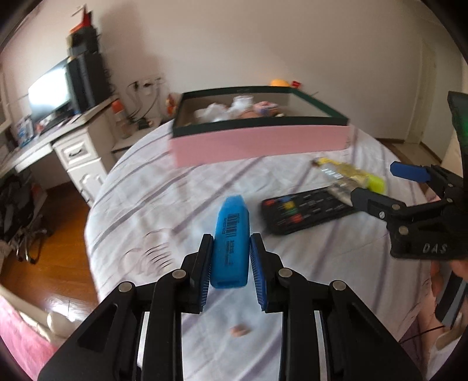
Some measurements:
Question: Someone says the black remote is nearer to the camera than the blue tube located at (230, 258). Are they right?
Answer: No

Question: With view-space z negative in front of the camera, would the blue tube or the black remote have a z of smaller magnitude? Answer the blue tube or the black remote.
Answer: The blue tube

